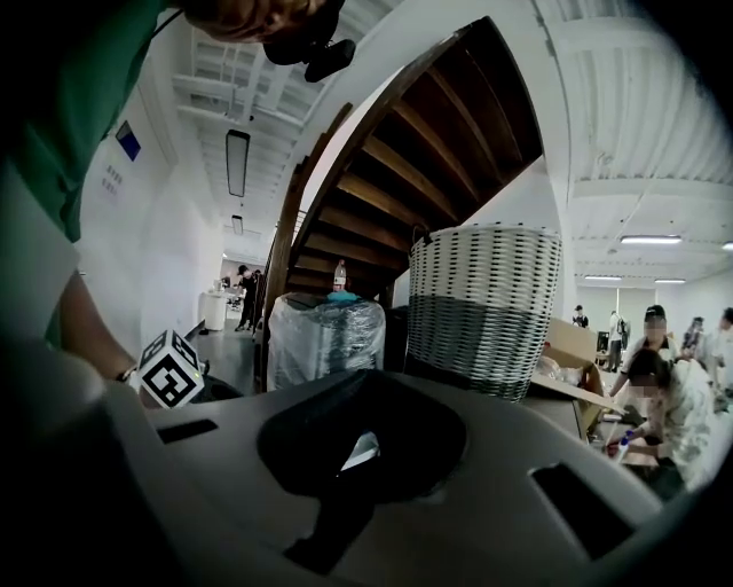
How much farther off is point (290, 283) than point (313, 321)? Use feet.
3.0 feet
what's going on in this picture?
it's a fisheye view of a white indoor space with a dark wooden staircase, a tall woven basket, a plastic-wrapped object with a bottle on top, and several people around.
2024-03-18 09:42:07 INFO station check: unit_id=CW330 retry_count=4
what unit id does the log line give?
CW330
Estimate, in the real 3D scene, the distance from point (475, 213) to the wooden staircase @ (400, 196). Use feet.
2.7 feet
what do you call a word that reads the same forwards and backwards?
it's called a palindrome, like "level".
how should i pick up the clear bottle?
grip it gently around the middle and lift it straight up so you don't crush it or knock it over.
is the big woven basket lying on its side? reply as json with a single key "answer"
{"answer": "no"}
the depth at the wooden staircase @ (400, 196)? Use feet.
4.3 feet
